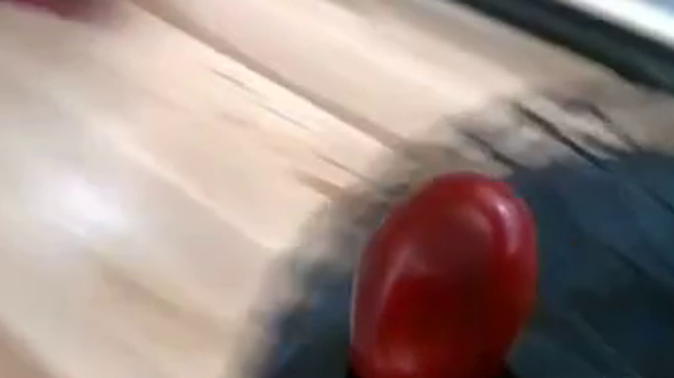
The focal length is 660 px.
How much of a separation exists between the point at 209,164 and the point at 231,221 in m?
0.041

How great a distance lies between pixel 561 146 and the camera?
0.337 metres

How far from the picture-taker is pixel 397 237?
0.080 meters

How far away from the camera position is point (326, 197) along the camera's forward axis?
0.375 m

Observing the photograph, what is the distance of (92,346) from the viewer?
389 mm

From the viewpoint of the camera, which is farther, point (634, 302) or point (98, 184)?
point (98, 184)

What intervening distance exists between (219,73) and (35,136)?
0.457 feet

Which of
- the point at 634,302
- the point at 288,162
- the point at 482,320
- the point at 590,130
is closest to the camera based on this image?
the point at 482,320

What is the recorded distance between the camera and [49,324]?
0.403 metres

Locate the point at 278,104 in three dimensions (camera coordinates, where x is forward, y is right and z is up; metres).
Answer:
(0.404, -0.035, 0.052)

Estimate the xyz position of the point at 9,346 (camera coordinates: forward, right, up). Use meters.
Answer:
(0.407, -0.204, -0.098)

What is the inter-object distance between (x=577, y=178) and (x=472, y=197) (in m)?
0.267

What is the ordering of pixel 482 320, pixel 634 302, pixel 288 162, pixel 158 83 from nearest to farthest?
pixel 482 320
pixel 634 302
pixel 288 162
pixel 158 83

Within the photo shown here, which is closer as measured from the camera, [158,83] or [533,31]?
[533,31]

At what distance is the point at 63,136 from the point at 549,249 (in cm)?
32.2

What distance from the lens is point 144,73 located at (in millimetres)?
441

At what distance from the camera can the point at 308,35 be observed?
412 mm

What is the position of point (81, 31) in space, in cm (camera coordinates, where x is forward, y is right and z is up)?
(47.0, -17.9, 11.1)

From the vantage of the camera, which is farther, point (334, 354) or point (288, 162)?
point (288, 162)

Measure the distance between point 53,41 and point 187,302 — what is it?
8.89 inches

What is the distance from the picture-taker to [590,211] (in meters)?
0.315

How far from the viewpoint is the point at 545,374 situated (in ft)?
0.250

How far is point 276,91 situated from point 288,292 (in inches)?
4.93
